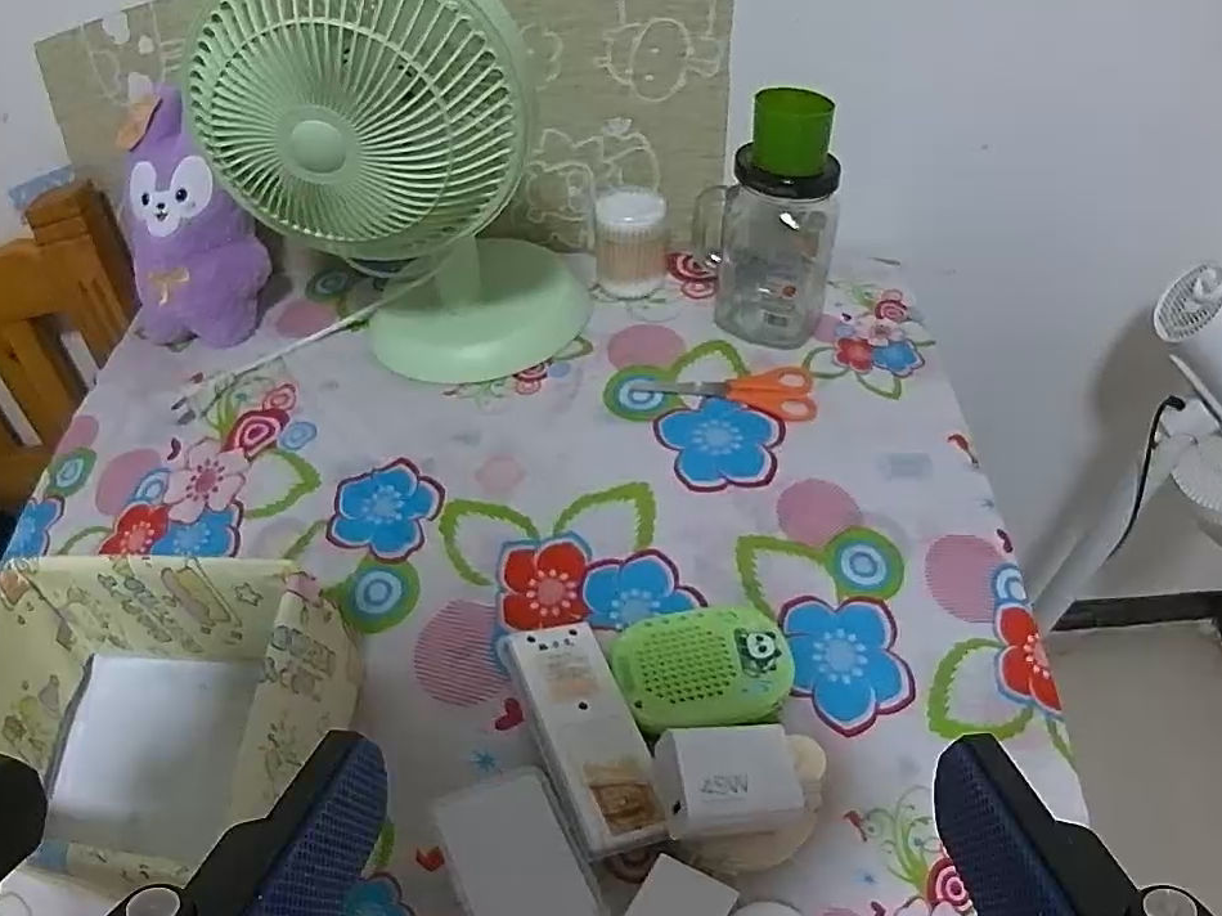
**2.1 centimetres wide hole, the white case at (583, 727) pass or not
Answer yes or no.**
No.

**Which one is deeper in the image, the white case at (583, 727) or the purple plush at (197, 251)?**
The purple plush.

